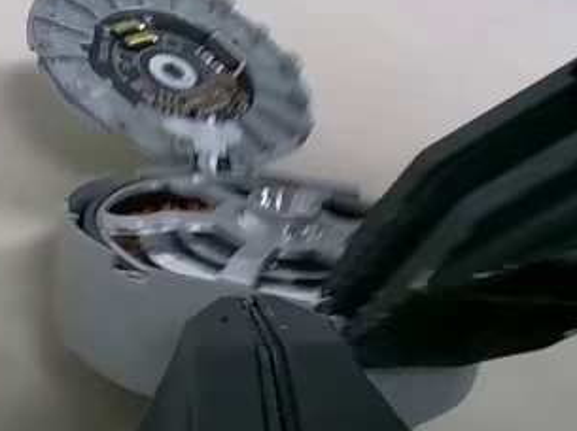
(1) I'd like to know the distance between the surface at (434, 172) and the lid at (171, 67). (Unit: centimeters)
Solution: About 12.1 centimeters.
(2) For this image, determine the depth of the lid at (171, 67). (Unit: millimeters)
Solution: Approximately 222 millimeters.
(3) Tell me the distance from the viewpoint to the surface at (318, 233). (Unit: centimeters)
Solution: 17.1 centimeters, roughly.
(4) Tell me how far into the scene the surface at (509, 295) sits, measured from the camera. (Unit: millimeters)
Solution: Estimated at 103 millimeters.
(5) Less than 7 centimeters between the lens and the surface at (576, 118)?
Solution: Nope.
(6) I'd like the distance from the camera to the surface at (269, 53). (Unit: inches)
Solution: Approximately 9.9 inches.
